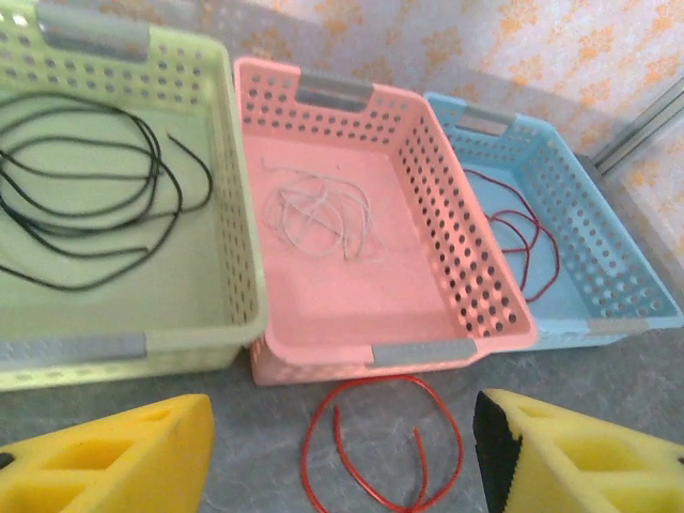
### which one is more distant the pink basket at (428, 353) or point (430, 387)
point (430, 387)

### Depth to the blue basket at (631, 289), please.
0.444 m

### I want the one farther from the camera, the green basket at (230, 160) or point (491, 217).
point (491, 217)

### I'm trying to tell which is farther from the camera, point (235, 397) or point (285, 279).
point (285, 279)

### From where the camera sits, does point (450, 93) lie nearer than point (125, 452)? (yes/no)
no

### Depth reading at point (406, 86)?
0.571 m

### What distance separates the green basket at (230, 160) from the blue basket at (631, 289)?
0.428 m

